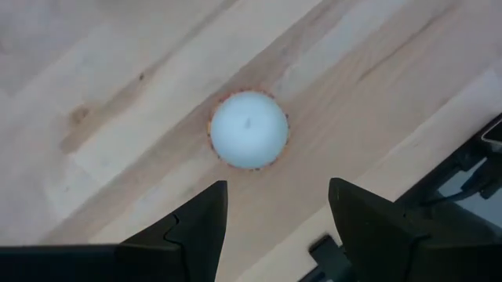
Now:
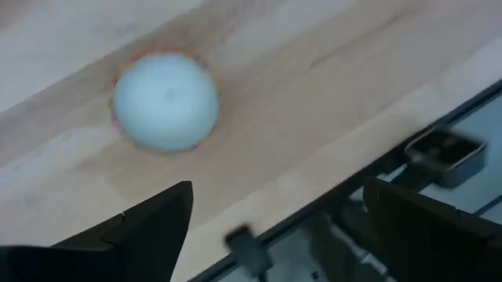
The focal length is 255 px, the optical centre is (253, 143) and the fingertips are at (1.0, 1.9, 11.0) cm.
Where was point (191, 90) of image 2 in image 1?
[264, 116]
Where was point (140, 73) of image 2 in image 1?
[226, 111]
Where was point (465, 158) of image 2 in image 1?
out of view
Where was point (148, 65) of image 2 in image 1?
[231, 103]
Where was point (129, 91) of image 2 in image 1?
[220, 126]
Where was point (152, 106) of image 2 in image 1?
[237, 135]
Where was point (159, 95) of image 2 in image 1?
[240, 125]
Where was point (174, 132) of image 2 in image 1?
[255, 153]
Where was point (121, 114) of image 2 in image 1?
[216, 145]
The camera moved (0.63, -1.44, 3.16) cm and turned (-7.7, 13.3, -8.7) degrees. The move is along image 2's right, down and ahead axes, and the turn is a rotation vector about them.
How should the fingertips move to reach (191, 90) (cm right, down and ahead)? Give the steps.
Match in image 1: (264, 116)
Lens distortion: small
Without the rotation = (264, 116) rotated by (7.7, -13.3, 8.7) degrees = (211, 77)
Disparity in x = 211 - 191 = 20 px
Pixels from centre = 211 - 253 = -42 px
Depth = (focal length * move right - pixels from centre * move ahead) / disparity = (255 * 0.63 - (-42) * 3.16) / 20 = (160.65 - (-132.72)) / 20 = 293.37 / 20 = 14.7 cm
Right of the camera = (x - centre x) * depth / focal length = (191 - 253) * 14.7 / 255 = -3.6 cm
Down from the camera = (y - centre y) * depth / focal length = (90 - 143) * 14.7 / 255 = -3.1 cm
From the fingertips = (right, down, depth) - fingertips = (-3.6, -3.1, 14.7) - (1.0, 1.9, 11.0) = (-4.6, -5.0, 3.7) cm
If I closed now, would that point be between the fingertips? no
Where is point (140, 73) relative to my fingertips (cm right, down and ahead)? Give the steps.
Match in image 1: (226, 111)
Lens distortion: small
Without the rotation = (226, 111) rotated by (7.7, -13.3, 8.7) degrees = (170, 64)
Disparity in x = 170 - 140 = 30 px
Pixels from centre = 170 - 253 = -83 px
Depth = (focal length * move right - pixels from centre * move ahead) / disparity = (255 * 0.63 - (-83) * 3.16) / 30 = (160.65 - (-262.28)) / 30 = 422.93 / 30 = 14.1 cm
Right of the camera = (x - centre x) * depth / focal length = (140 - 253) * 14.1 / 255 = -6.2 cm
Down from the camera = (y - centre y) * depth / focal length = (73 - 143) * 14.1 / 255 = -3.9 cm
From the fingertips = (right, down, depth) - fingertips = (-6.2, -3.9, 14.1) - (1.0, 1.9, 11.0) = (-7.2, -5.8, 3.1) cm
If I closed now, would that point be between the fingertips? no
